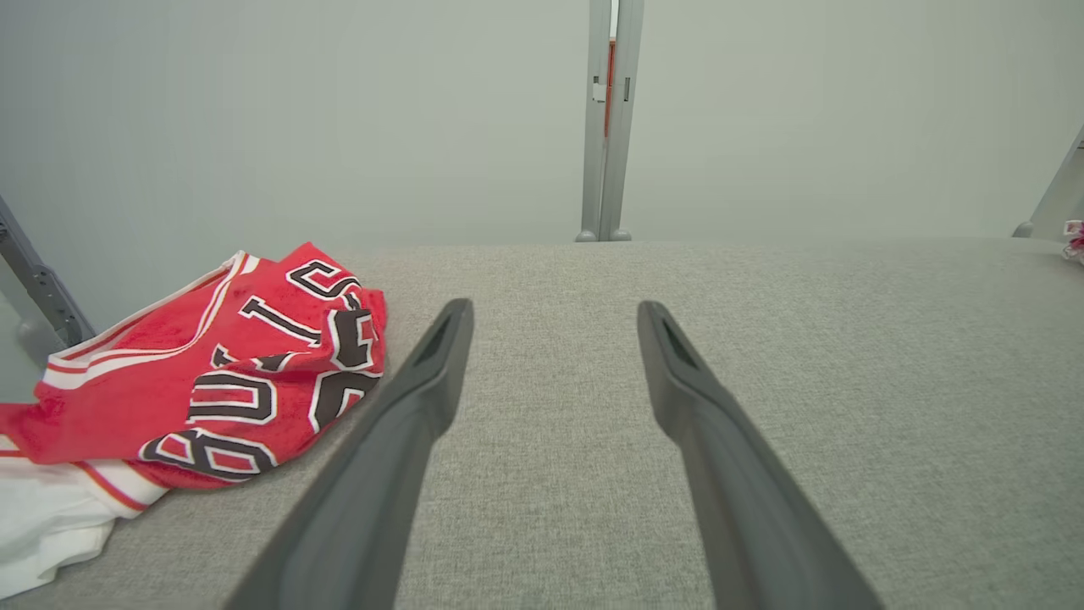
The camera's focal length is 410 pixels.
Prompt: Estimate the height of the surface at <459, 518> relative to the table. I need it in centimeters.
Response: Its height is 0.0 centimetres.

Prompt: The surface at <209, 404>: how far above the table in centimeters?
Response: It's 3.4 centimetres up.

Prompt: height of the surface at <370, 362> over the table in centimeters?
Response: It's 2.9 centimetres up.

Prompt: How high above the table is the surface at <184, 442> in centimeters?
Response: Its height is 3.0 centimetres.

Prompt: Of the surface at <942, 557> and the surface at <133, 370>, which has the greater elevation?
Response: The surface at <133, 370> is higher.

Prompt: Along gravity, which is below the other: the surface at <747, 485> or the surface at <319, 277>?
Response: The surface at <319, 277> is lower.

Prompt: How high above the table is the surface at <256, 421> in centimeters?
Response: It's 3.1 centimetres up.

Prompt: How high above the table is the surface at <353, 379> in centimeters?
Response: Its height is 2.2 centimetres.

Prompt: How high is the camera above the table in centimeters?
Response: The camera is at 19.0 centimetres.

